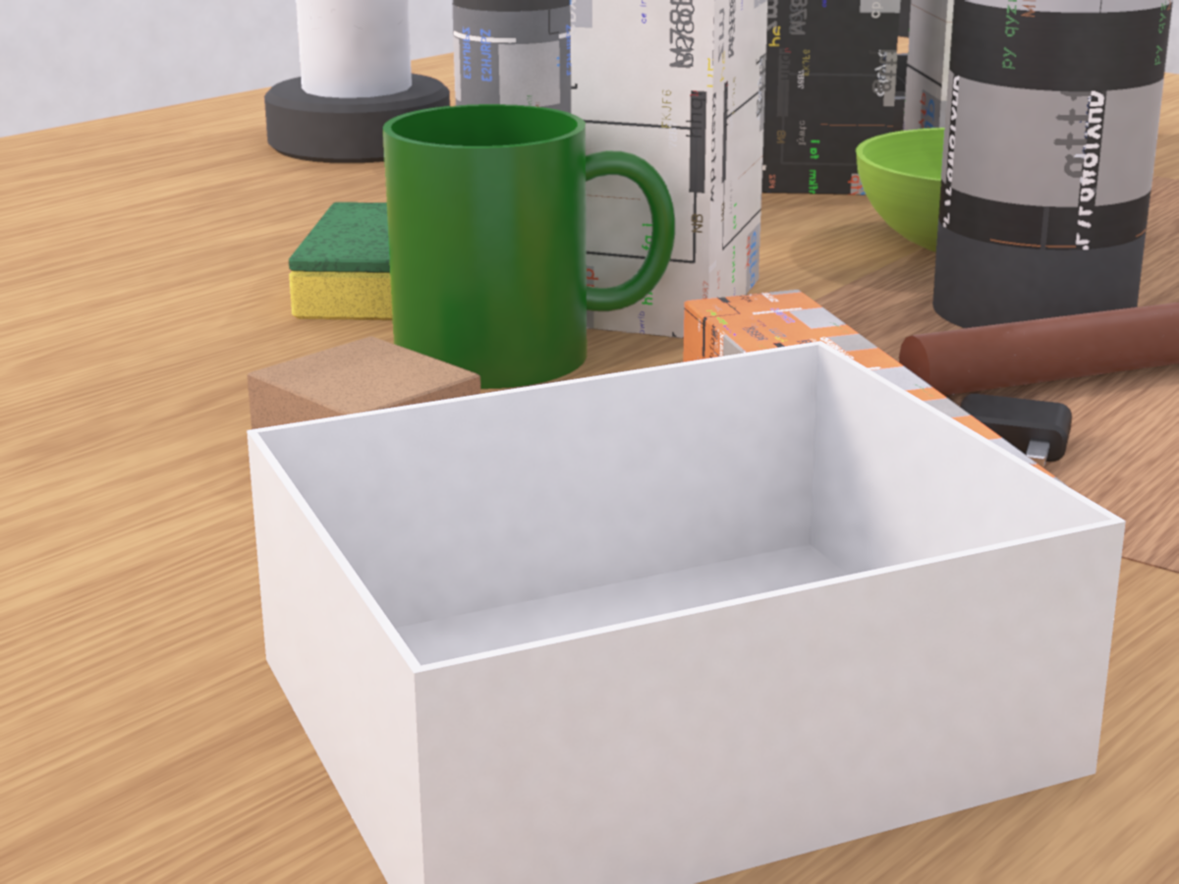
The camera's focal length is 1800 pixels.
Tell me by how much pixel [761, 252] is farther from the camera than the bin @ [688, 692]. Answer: Depth difference is 49 centimeters.
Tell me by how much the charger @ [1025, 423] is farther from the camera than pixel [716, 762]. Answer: Depth difference is 23 centimeters.
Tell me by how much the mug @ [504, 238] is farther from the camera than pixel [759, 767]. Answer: Depth difference is 28 centimeters.
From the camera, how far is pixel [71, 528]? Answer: Close to 59 centimeters.
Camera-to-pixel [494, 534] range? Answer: Roughly 52 centimeters from the viewpoint.
